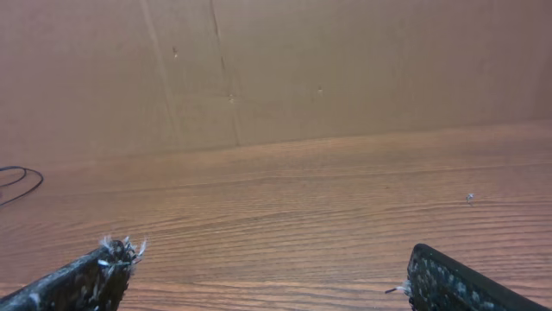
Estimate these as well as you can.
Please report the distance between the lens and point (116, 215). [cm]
I'd estimate 46.9 centimeters.
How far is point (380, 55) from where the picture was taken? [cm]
I'd say 54.4 centimeters.
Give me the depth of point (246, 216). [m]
I'd estimate 0.413 meters.
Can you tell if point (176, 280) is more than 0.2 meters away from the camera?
Yes.
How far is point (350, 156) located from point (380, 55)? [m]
Around 0.207 meters, point to point.
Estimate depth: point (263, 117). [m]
Roughly 0.624 meters.
